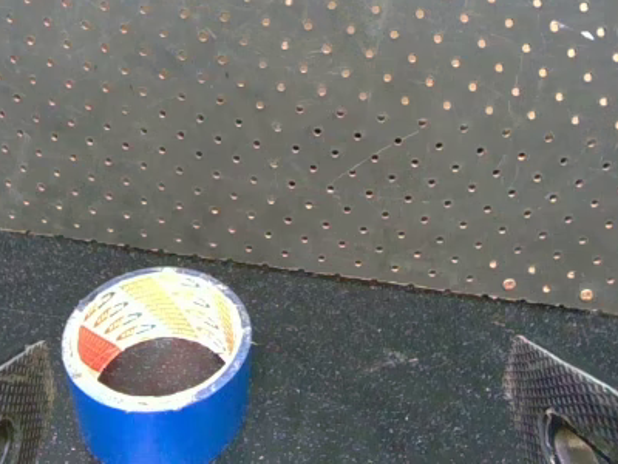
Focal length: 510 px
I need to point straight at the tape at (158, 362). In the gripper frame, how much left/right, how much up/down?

left 7.3 cm, down 15.2 cm

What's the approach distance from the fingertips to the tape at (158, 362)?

approx. 13.5 cm

